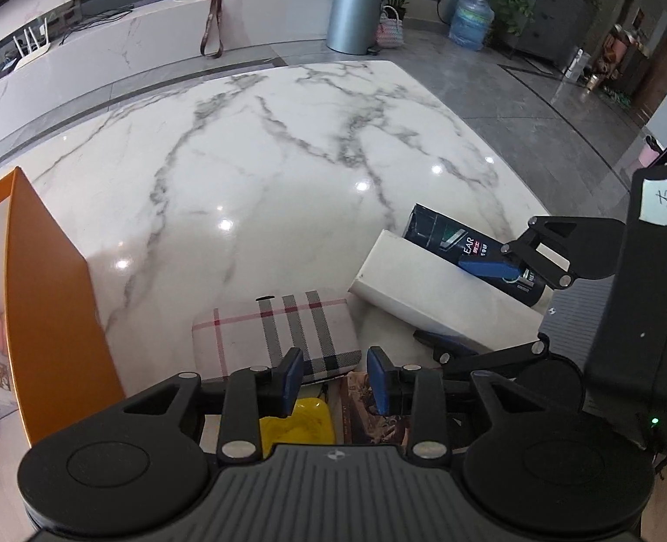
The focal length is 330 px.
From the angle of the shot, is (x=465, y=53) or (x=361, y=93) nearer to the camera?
(x=361, y=93)

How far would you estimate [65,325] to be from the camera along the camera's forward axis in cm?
13.9

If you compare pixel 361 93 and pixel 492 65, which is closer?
pixel 361 93

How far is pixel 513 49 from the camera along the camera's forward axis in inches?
74.45

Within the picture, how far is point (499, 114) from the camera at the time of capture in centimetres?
128.3

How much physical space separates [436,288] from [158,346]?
20.0 centimetres

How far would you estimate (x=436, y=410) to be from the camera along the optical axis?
0.074m

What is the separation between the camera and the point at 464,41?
176.9 cm

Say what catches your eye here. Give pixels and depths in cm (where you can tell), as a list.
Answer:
- plaid-patterned rectangular case (275, 333): 19.8 cm
- white grey-veined marble tabletop (269, 161): 30.4 cm
- orange open-topped storage box (51, 301)
- small yellow container (306, 422): 17.4 cm

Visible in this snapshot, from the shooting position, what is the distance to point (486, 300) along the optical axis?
0.718 ft

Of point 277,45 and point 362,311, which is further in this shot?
point 277,45

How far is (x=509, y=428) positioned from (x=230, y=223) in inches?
9.77

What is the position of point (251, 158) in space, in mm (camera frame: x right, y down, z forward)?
(-81, -112, 303)

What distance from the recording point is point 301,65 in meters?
0.426

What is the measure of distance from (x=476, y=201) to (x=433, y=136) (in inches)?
4.31

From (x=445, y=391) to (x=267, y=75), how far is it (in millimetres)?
458

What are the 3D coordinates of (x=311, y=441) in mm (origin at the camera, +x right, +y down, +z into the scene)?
(-12, 98, 169)

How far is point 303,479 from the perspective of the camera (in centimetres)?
5.2
